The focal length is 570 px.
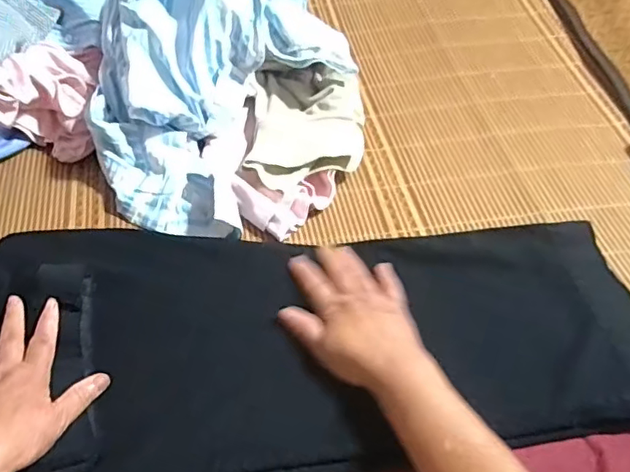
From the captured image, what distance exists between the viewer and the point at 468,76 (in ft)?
2.90

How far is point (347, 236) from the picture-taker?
65.2 centimetres

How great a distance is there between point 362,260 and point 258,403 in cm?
19.5

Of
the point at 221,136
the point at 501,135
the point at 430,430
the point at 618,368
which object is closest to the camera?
the point at 430,430

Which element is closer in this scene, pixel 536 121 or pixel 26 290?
pixel 26 290

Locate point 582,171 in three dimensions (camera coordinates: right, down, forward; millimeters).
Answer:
(324, -75, 759)

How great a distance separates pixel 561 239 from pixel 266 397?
0.36m

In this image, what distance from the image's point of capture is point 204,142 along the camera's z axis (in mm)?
706

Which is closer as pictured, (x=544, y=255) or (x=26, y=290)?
(x=26, y=290)

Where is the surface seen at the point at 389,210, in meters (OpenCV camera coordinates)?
(0.084, -0.027, 0.691)

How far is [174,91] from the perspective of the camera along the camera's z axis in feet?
2.11

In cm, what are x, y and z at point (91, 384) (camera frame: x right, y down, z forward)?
(-19.4, 12.8, 47.0)

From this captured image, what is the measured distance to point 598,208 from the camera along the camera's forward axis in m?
0.72

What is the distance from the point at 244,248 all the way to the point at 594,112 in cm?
53.0

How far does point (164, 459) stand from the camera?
1.485 ft

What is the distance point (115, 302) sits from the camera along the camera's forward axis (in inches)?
21.63

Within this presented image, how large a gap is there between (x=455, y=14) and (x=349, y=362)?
2.289 feet

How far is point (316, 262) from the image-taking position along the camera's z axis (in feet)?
1.97

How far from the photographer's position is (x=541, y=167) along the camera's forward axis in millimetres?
759

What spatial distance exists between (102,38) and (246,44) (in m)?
0.19

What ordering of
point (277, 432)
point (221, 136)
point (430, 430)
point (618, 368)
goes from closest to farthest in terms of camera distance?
point (430, 430) < point (277, 432) < point (618, 368) < point (221, 136)

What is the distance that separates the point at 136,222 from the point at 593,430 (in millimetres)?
485

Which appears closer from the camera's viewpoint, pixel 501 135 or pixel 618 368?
pixel 618 368
